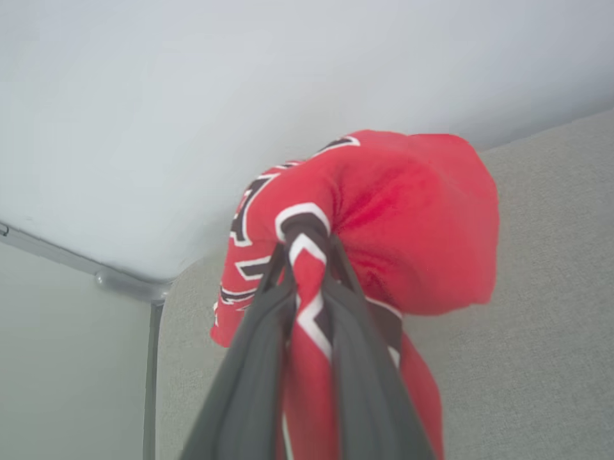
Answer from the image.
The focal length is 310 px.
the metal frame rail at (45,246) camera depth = 61.8 cm
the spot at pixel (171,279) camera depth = 85.0 cm
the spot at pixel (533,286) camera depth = 31.6 cm
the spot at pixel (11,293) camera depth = 53.5 cm
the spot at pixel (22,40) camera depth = 33.3 cm
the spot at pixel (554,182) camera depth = 36.8 cm
